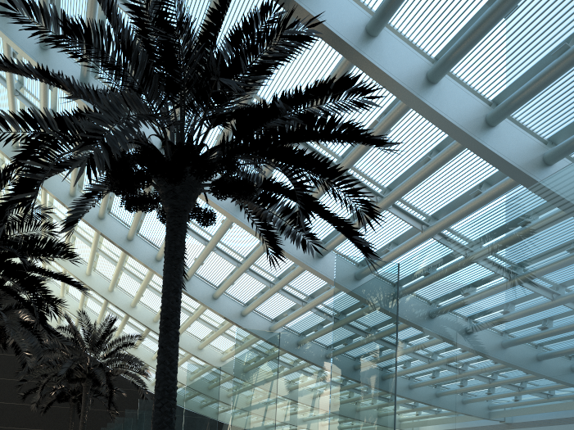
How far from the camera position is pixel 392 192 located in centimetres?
1209

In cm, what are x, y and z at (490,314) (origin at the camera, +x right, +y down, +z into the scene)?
(118, 57, 412)

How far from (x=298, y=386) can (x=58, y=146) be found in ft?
11.3

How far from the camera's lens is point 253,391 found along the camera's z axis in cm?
759

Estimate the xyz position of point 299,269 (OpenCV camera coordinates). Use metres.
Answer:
(0.28, 1.21, 16.14)

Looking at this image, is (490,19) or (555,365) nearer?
(555,365)

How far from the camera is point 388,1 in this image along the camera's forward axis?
29.7 ft

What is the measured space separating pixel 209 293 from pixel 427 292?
16012 mm

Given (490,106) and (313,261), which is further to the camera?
(313,261)

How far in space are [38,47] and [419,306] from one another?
1189 cm

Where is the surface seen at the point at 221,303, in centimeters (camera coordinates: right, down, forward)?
(-188, 251, 2049)

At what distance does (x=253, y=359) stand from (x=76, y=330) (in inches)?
792

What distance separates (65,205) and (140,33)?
12.4 metres

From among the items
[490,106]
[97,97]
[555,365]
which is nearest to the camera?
[555,365]

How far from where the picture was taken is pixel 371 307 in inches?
204

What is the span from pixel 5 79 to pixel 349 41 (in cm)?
1091

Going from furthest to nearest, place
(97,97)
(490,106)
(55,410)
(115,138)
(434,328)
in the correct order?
(55,410), (490,106), (97,97), (115,138), (434,328)

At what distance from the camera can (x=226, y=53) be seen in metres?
9.20

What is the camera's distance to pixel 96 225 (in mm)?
20083

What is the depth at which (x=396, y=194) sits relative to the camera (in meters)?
12.0

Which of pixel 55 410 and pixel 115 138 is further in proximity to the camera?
pixel 55 410

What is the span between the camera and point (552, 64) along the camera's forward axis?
28.4ft

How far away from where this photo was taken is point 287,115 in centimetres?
891
